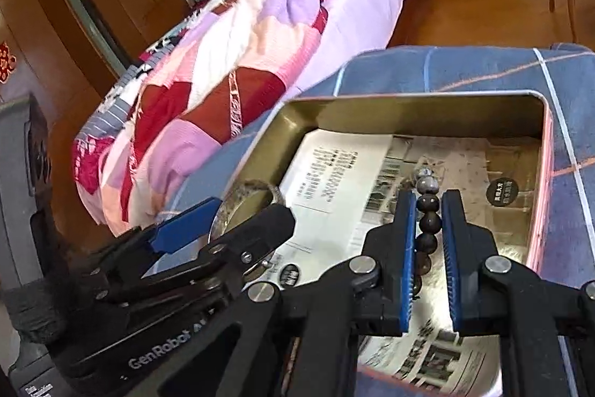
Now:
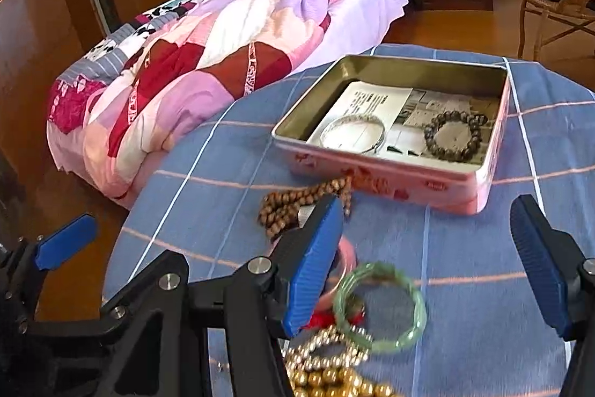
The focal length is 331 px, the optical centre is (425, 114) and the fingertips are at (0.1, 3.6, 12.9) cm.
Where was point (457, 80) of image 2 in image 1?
[461, 115]
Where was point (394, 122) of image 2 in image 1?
[366, 207]
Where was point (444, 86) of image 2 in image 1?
[442, 123]
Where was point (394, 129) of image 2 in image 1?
[367, 221]
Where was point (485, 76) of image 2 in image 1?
[502, 107]
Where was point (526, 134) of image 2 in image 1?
[589, 211]
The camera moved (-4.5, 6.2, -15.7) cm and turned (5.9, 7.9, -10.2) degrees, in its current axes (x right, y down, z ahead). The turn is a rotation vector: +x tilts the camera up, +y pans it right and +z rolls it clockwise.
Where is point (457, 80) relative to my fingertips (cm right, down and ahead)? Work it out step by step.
Match in image 1: (461, 115)
Lens distortion: small
Corrected for the turn = (461, 115) rotated by (-5.9, -7.9, 10.2) degrees = (412, 151)
Disparity in y = 151 - 80 = 71 px
Pixels from centre = 151 - 114 = 37 px
Depth = (focal length * move down - pixels from centre * move ahead) / disparity = (331 * 6.2 - 37 * (-15.7)) / 71 = (2052.2 - (-580.9)) / 71 = 2633.1 / 71 = 37.1 cm
Right of the camera = (x - centre x) * depth / focal length = (457 - 425) * 37.1 / 331 = 3.6 cm
Down from the camera = (y - centre y) * depth / focal length = (80 - 114) * 37.1 / 331 = -3.8 cm
From the fingertips = (right, down, depth) - fingertips = (3.6, -3.8, 37.1) - (0.1, 3.6, 12.9) = (3.5, -7.4, 24.2) cm
Between the fingers? no
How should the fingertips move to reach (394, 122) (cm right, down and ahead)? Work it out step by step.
Match in image 1: (366, 207)
Lens distortion: small
Corrected for the turn = (366, 207) rotated by (-5.9, -7.9, 10.2) degrees = (294, 232)
Disparity in y = 232 - 122 = 110 px
Pixels from centre = 232 - 114 = 118 px
Depth = (focal length * move down - pixels from centre * move ahead) / disparity = (331 * 6.2 - 118 * (-15.7)) / 110 = (2052.2 - (-1852.6)) / 110 = 3904.8 / 110 = 35.5 cm
Right of the camera = (x - centre x) * depth / focal length = (394 - 425) * 35.5 / 331 = -3.3 cm
Down from the camera = (y - centre y) * depth / focal length = (122 - 114) * 35.5 / 331 = 0.9 cm
From the fingertips = (right, down, depth) - fingertips = (-3.3, 0.9, 35.5) - (0.1, 3.6, 12.9) = (-3.4, -2.7, 22.6) cm
Between the fingers? no
